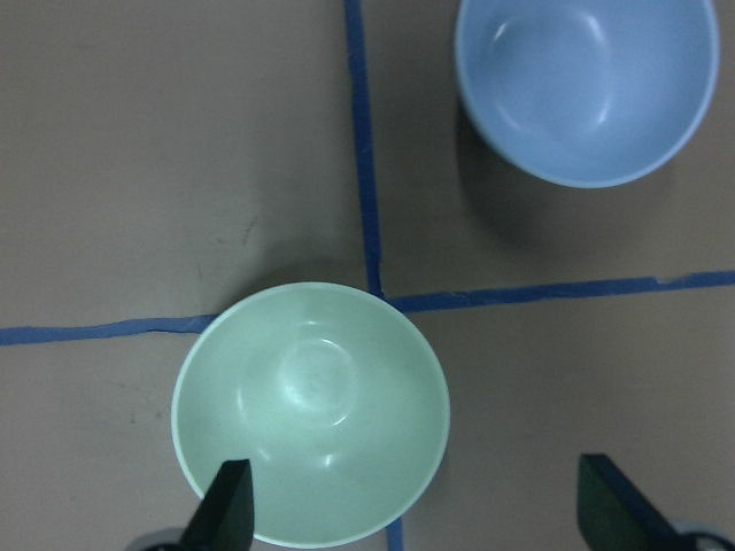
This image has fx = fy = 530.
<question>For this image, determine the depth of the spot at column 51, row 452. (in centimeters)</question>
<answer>That's 31 centimeters.</answer>
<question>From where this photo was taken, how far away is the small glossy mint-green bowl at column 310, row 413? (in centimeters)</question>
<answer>Looks like 32 centimeters.</answer>
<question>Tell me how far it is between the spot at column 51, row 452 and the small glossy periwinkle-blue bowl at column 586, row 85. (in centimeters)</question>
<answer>Close to 38 centimeters.</answer>
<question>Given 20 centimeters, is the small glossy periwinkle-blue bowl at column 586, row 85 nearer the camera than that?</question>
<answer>No</answer>
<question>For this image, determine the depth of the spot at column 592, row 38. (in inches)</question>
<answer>That's 12 inches.</answer>
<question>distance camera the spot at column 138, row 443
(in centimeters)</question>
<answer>Close to 32 centimeters.</answer>
